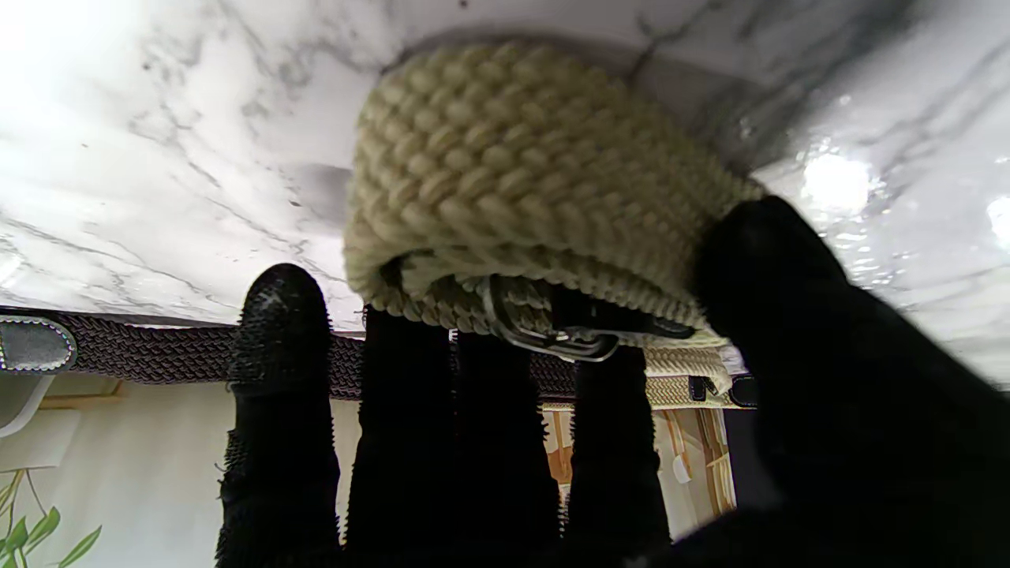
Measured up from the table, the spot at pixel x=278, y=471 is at 65 millimeters.
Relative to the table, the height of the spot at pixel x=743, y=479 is 106 millimeters.
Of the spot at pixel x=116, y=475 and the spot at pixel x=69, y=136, the spot at pixel x=69, y=136 is lower.
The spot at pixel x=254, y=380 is 46 millimeters above the table.
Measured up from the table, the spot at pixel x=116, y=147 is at 0 millimeters.
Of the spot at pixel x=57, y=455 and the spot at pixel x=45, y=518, the spot at pixel x=45, y=518 is higher.
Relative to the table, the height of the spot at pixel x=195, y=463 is 87 millimeters.
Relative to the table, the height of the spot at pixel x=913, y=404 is 54 millimeters.
